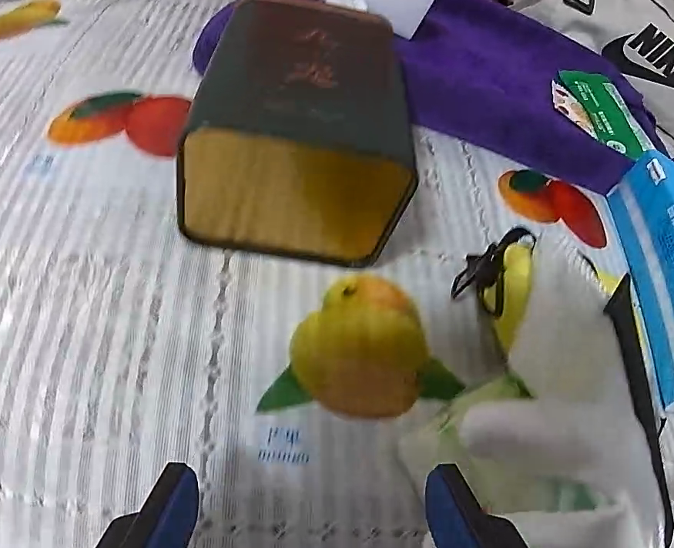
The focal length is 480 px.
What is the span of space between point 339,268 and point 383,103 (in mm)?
70

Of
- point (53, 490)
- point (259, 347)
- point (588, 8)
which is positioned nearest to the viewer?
point (53, 490)

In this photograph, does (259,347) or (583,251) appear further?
(583,251)

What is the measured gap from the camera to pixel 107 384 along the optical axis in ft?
0.470

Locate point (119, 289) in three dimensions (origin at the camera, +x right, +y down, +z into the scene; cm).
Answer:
(-8.2, 0.4, 16.5)

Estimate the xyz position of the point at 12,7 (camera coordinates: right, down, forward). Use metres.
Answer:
(-0.253, -0.233, 0.274)

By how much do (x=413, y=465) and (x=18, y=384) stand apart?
14.0cm

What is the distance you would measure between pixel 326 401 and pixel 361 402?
0.013 metres

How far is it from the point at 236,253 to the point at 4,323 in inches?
3.80

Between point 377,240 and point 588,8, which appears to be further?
point 588,8

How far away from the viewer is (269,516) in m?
0.133

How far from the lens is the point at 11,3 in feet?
0.910

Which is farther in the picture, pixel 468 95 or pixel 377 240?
pixel 468 95

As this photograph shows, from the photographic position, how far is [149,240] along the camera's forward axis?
181 mm

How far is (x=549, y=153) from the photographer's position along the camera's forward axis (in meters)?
0.274

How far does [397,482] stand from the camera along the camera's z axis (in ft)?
0.489

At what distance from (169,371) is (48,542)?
0.236ft

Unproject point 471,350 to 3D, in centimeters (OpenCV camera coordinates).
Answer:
(5.6, 3.1, 19.0)

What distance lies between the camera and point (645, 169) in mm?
253

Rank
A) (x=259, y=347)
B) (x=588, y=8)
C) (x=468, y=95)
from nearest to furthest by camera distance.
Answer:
1. (x=259, y=347)
2. (x=468, y=95)
3. (x=588, y=8)

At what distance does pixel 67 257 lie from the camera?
16.7cm

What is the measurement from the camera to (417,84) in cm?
24.9

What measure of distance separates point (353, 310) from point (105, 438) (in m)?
0.104
